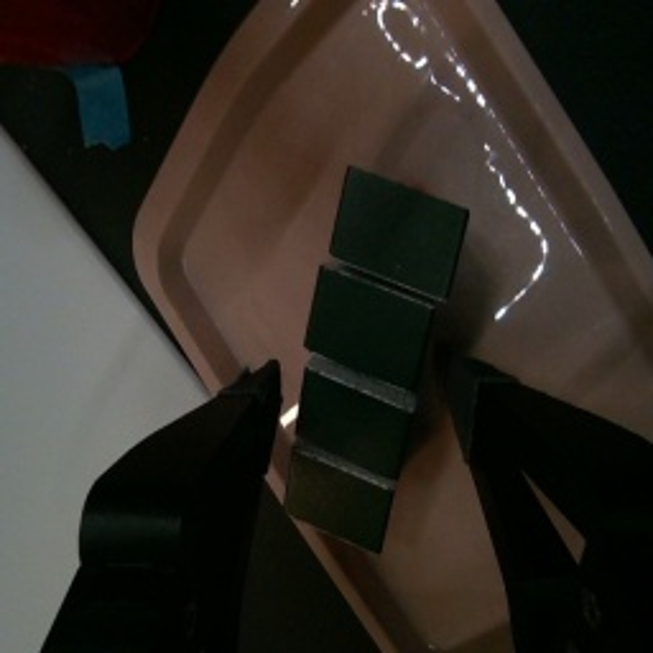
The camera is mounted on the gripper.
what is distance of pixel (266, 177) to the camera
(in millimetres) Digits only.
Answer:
160
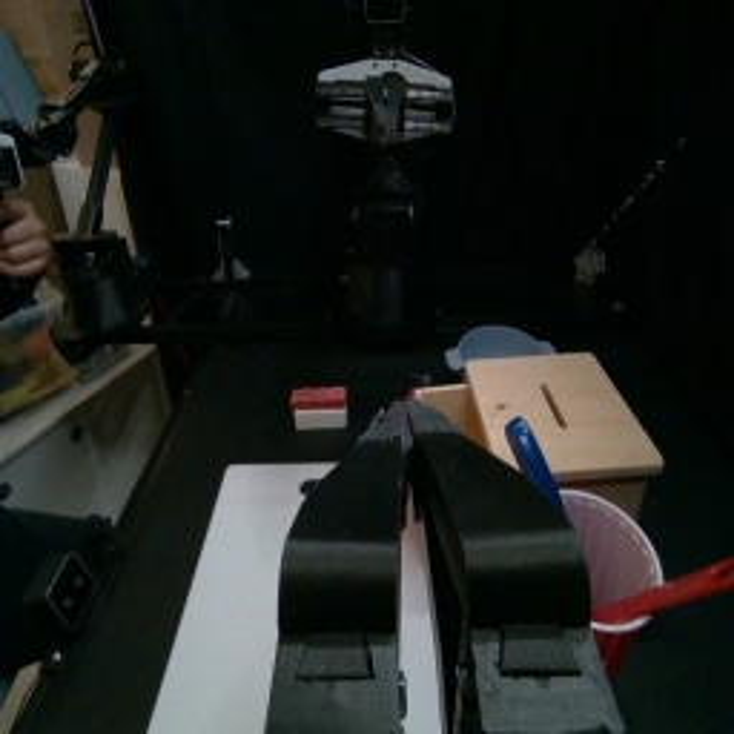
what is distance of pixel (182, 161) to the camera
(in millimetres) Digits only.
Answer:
839
